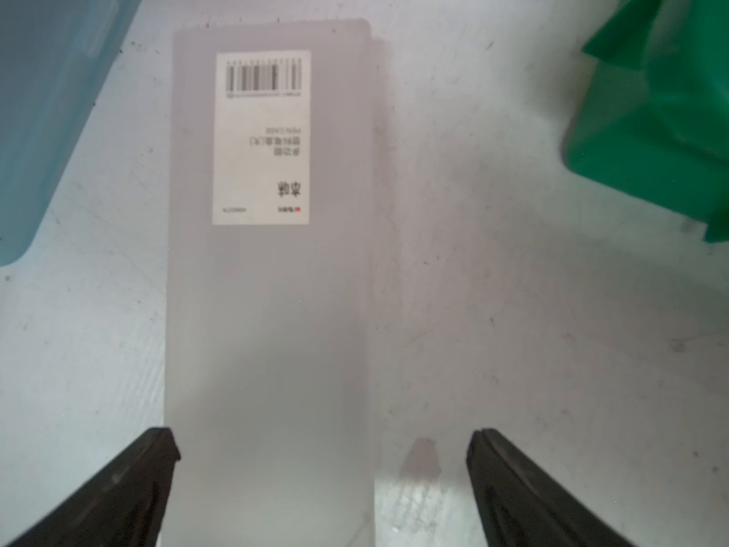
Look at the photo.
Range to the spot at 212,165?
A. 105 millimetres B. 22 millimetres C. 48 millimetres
A
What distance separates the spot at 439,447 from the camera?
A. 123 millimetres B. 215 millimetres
A
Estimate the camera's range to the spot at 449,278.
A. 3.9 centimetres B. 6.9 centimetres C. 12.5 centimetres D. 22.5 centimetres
C
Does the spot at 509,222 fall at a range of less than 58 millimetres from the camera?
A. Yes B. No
B
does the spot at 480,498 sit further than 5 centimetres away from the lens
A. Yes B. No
A
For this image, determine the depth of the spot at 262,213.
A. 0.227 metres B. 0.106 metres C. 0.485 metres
B
